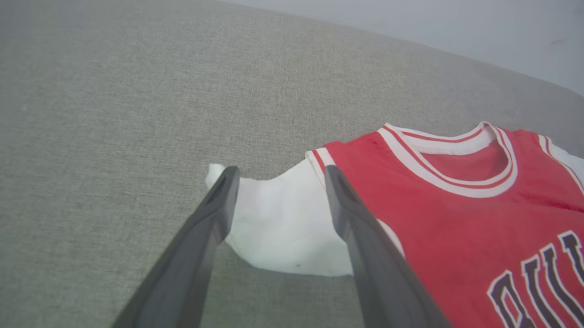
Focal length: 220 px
[INFO] the spot at pixel 361,96 camera range: 9.4 in
[INFO] the spot at pixel 206,32 depth (from camera): 10.3 in
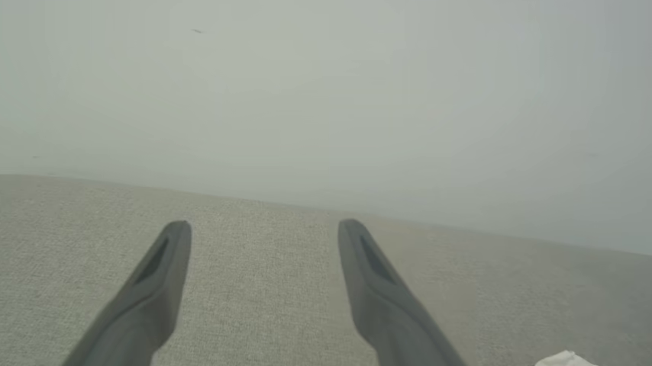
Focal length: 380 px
[INFO] the spot at pixel 98,80 camera range: 20.8 in
[INFO] the spot at pixel 124,144 depth (from camera): 22.6 in
